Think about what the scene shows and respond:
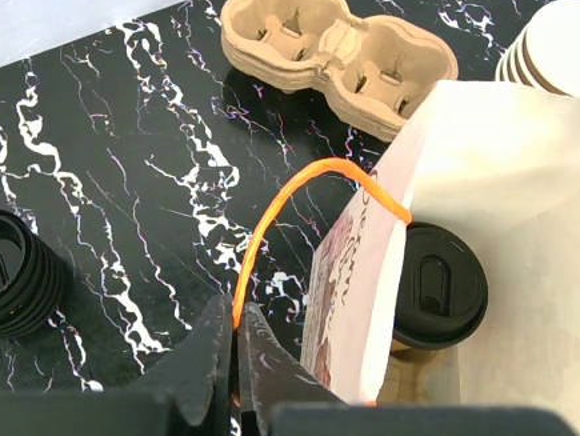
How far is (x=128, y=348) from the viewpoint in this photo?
16.93 inches

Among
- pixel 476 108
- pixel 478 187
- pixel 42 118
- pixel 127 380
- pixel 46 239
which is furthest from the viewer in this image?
pixel 42 118

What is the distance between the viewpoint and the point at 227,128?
0.511 metres

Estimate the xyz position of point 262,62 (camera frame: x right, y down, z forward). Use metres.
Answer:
(-0.025, -0.137, 0.465)

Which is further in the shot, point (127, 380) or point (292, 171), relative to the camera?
point (292, 171)

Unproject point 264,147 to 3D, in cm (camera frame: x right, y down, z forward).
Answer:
(-2.5, -6.8, 50.9)

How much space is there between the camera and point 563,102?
0.232 meters

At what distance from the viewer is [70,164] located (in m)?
0.480

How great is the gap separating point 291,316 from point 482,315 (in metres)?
0.163

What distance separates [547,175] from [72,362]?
14.76 inches

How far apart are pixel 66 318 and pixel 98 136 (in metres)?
0.176

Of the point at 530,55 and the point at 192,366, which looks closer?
the point at 192,366

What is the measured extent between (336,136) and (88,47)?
269 millimetres

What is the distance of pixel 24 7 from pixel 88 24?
0.223ft

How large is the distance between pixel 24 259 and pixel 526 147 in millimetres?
329

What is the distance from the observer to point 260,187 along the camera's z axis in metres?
0.494

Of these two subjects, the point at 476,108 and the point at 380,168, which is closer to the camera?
the point at 476,108

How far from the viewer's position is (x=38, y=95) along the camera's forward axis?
501 mm

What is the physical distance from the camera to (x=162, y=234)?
1.535ft

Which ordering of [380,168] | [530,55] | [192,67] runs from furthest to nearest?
1. [192,67]
2. [530,55]
3. [380,168]

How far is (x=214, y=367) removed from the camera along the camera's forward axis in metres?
0.091

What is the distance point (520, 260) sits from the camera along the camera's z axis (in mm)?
342

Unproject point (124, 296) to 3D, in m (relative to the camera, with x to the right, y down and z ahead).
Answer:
(-0.146, 0.069, 0.445)
